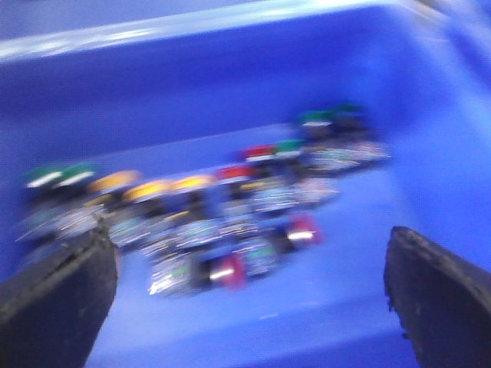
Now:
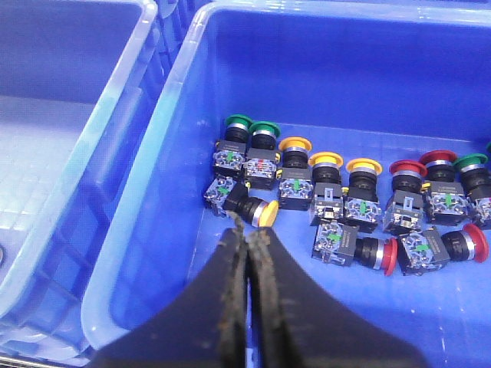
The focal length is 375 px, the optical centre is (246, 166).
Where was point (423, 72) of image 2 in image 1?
[209, 78]
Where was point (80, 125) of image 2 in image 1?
out of view
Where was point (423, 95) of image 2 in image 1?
[220, 97]
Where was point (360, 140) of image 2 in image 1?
[181, 152]
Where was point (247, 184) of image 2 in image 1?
hidden
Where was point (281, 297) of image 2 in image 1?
on the gripper
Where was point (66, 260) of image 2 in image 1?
out of view
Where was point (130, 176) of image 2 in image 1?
out of view
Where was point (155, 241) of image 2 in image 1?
out of view
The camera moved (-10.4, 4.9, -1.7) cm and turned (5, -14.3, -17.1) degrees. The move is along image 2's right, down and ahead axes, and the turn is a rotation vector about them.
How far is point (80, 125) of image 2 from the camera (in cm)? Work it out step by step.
Match in image 1: out of view, so can't triangulate
Depth ≈ 49.1 cm
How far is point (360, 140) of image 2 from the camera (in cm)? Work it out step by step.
Match in image 1: (181, 152)
Lens distortion: small
With the camera's turn undone = (181, 152) rotated by (-5, 14.3, 17.1) degrees = (276, 180)
Shift in x = 276 - 360 = -84 px
Pixels from centre = 276 - 246 = 30 px
Depth = (focal length × move right - pixels from centre × move ahead) / shift = (375 × (-10.4) - 30 × (-1.7)) / (-84) = (-3900 - (-51)) / (-84) = -3849 / (-84) = 45.8 cm
